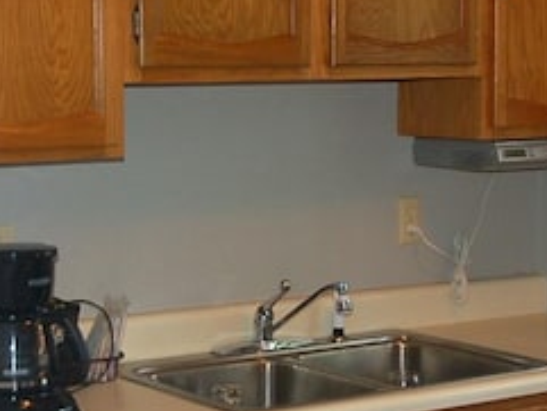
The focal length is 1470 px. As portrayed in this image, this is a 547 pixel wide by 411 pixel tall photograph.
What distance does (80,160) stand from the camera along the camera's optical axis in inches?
115

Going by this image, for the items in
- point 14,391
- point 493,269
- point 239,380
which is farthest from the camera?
point 493,269

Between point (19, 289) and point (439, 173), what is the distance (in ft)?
4.72

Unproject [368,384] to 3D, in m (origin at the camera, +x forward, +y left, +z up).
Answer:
(3.17, -0.20, -0.39)

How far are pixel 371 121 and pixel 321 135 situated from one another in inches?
6.1

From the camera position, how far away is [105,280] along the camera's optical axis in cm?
330

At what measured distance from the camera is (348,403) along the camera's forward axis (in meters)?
2.91

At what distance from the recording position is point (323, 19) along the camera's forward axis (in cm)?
319

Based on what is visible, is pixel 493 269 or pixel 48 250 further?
pixel 493 269

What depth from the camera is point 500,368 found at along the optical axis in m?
3.36

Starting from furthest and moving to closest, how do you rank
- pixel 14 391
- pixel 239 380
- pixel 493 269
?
pixel 493 269, pixel 239 380, pixel 14 391

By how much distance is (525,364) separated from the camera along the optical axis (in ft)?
10.9

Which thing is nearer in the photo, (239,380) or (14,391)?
(14,391)

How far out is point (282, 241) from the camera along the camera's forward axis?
358 cm

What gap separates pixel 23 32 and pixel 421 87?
3.95 ft

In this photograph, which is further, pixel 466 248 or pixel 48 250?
pixel 466 248

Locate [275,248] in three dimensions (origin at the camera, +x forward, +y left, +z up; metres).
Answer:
(3.57, -0.01, -0.10)

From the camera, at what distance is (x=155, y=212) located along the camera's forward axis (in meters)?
3.37

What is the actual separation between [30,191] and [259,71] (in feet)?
1.85

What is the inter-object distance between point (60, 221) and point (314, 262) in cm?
71

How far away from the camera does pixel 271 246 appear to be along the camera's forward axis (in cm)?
356

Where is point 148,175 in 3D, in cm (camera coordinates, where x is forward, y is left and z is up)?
(336, 29, 7)

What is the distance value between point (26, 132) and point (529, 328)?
1.55m
